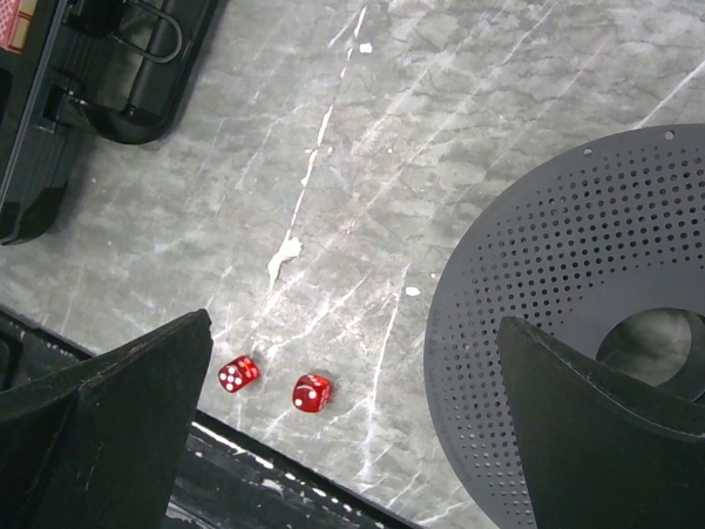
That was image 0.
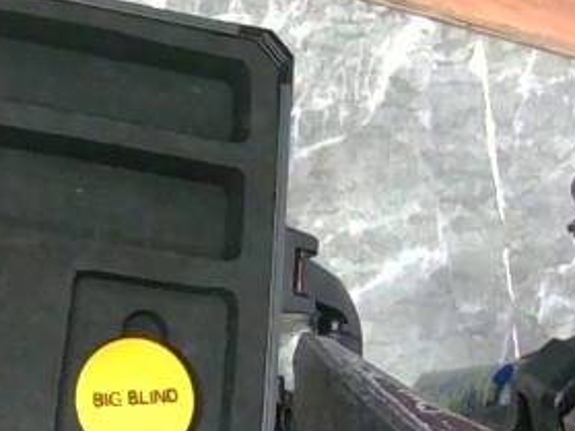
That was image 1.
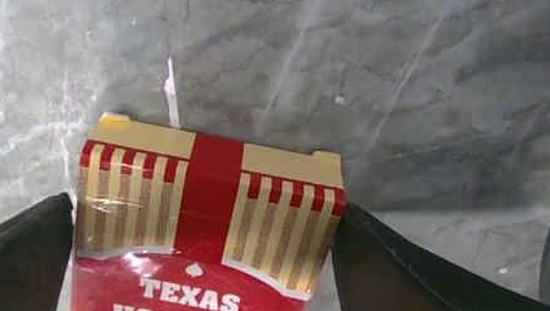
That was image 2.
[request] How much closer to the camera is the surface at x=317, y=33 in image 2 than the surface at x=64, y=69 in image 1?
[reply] 24.9 cm
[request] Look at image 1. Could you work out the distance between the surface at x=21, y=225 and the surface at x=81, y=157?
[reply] About 3.9 cm
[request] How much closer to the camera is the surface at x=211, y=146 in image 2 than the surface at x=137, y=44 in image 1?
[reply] 24.5 cm
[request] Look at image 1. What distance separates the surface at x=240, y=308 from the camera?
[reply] About 35.8 cm
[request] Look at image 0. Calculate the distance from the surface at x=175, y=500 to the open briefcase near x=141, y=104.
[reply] About 26.8 cm
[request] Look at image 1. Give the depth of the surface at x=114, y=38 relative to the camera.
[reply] About 38.1 cm
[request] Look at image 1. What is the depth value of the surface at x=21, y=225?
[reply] About 35.4 cm
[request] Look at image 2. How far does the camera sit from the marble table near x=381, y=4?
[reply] About 13.0 cm
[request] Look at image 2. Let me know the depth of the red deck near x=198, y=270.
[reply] About 14.3 cm
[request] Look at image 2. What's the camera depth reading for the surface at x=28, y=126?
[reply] About 14.6 cm
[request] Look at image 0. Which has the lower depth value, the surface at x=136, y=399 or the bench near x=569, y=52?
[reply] The surface at x=136, y=399
